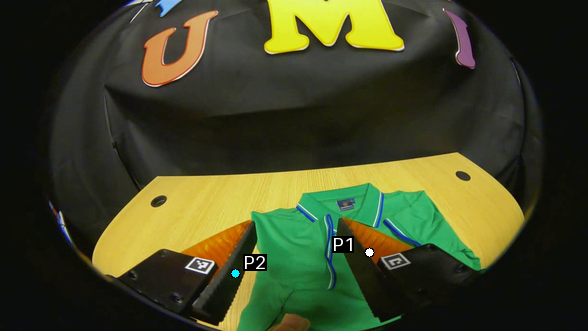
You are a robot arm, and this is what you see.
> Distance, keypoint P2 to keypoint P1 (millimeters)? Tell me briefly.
Measured point to point, keypoint P2 and keypoint P1 are 83 millimeters apart.
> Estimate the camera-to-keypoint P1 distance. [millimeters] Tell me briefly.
Along the camera's viewing axis, keypoint P1 is 73 millimeters out.
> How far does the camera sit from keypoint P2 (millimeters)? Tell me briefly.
Measured from the camera, keypoint P2 is 67 millimeters away.
